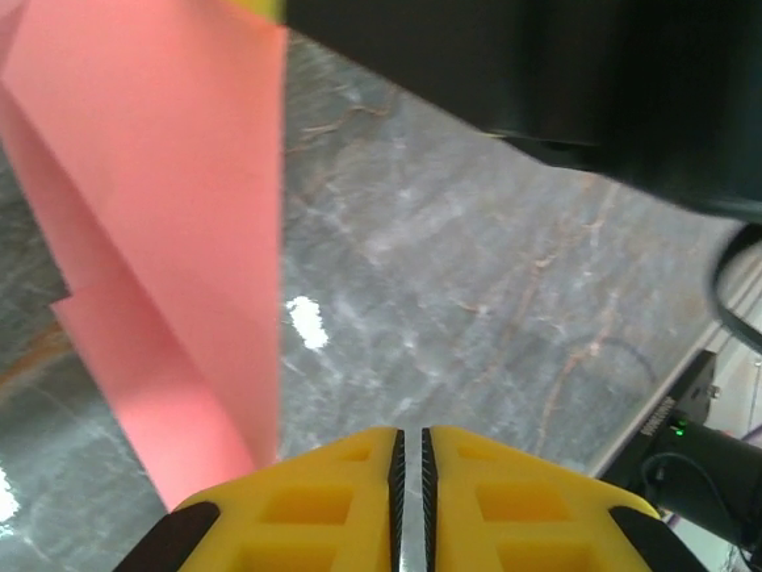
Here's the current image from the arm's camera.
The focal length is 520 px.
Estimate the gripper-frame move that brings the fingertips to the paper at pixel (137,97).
You'd move 5.0 centimeters left, 5.8 centimeters up and 2.6 centimeters forward.
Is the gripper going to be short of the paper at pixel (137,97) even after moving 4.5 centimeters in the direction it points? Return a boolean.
False
